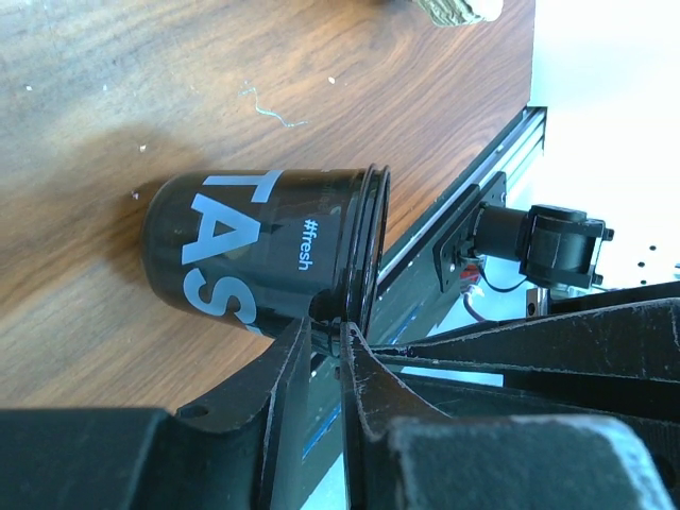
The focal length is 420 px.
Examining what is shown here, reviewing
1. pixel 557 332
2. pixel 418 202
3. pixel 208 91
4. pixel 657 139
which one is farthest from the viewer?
pixel 657 139

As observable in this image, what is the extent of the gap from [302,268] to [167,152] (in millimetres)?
102

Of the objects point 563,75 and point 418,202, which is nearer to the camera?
point 418,202

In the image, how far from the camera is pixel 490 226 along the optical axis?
1.633ft

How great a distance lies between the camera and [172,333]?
22.4 centimetres

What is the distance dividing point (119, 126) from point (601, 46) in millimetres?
652

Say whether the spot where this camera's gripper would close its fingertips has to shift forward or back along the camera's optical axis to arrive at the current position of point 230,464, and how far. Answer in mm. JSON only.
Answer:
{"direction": "back", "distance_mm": 95}

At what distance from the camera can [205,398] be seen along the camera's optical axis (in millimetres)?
80

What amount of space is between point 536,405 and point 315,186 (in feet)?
0.351

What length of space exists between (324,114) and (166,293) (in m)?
0.163

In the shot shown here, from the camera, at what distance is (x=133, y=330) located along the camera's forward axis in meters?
0.206

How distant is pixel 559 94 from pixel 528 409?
66.1 centimetres

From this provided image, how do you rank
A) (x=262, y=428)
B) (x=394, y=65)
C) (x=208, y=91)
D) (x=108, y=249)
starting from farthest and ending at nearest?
(x=394, y=65)
(x=208, y=91)
(x=108, y=249)
(x=262, y=428)

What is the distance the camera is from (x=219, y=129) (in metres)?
0.218

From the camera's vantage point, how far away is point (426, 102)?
1.249ft

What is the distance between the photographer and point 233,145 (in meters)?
0.227

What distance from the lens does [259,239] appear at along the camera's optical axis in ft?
0.508

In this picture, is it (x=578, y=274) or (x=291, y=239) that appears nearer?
(x=291, y=239)

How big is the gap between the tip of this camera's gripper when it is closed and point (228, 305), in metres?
0.044

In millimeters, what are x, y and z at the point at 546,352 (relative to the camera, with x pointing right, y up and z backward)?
(64, -30, -132)

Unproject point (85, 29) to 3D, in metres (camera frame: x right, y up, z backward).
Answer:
(-0.103, 0.090, -0.161)

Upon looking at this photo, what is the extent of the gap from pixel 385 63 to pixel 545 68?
44.4cm

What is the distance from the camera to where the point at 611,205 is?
69.4 cm

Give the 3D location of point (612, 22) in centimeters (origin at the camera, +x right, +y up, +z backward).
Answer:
(36.0, 31.9, -55.4)

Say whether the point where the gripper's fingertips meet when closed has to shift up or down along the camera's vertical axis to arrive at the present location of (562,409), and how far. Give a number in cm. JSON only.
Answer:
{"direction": "down", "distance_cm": 2.2}

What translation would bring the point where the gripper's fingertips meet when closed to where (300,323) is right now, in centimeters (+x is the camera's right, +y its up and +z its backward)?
(-0.7, 0.3, 0.9)

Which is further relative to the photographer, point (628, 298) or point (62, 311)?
point (62, 311)
